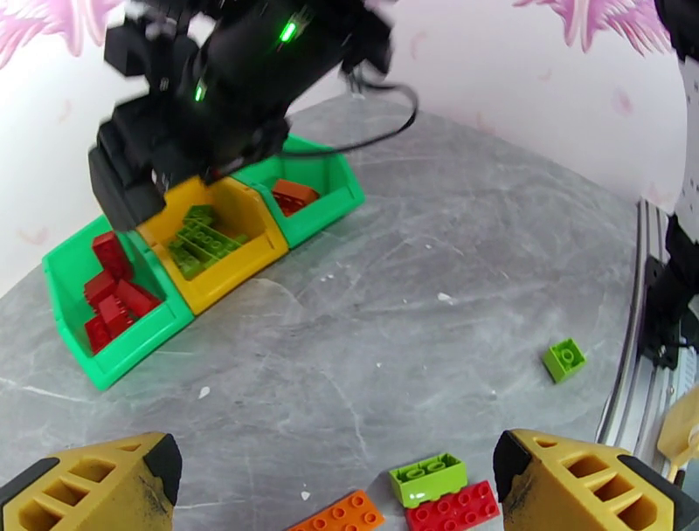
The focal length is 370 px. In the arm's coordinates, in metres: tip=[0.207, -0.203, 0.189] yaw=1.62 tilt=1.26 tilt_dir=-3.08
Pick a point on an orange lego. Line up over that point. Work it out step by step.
Orange lego: pixel (355, 513)
Where the gripper would land: (349, 520)
Offset right in the picture ≈ 0.004 m
Offset up in the picture ≈ 0.006 m
Picture right, in the arm's axes = (cos(yaw), sin(yaw)) = (cos(1.62), sin(1.62)) = (-0.049, 0.999)
Picture up, in the arm's axes = (-sin(yaw), cos(yaw)) = (-0.999, -0.049)
Move = offset right × picture right + offset up × picture up = 0.004 × (-0.049, 0.999) + 0.006 × (-0.999, -0.049) = (-0.006, 0.004) m
New position = tip + move = (0.207, -0.203) + (-0.006, 0.004) = (0.201, -0.199) m
Length of the move = √((-0.006)² + 0.004²) = 0.007 m
Lined up before moving (within 0.02 m)? 0.007 < 0.02, so yes
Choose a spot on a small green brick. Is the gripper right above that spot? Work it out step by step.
Small green brick: pixel (564, 358)
Where the gripper would land: (349, 520)
Offset right in the picture ≈ 0.200 m
Offset up in the picture ≈ 0.115 m
Picture right, in the arm's axes = (cos(yaw), sin(yaw)) = (cos(1.62), sin(1.62)) = (-0.049, 0.999)
Picture up, in the arm's axes = (-sin(yaw), cos(yaw)) = (-0.999, -0.049)
Move = offset right × picture right + offset up × picture up = 0.200 × (-0.049, 0.999) + 0.115 × (-0.999, -0.049) = (-0.125, 0.194) m
New position = tip + move = (0.207, -0.203) + (-0.125, 0.194) = (0.082, -0.009) m
Length of the move = √((-0.125)² + 0.194²) = 0.231 m
Lined up (within 0.02 m)? 0.231 ≥ 0.02, so no
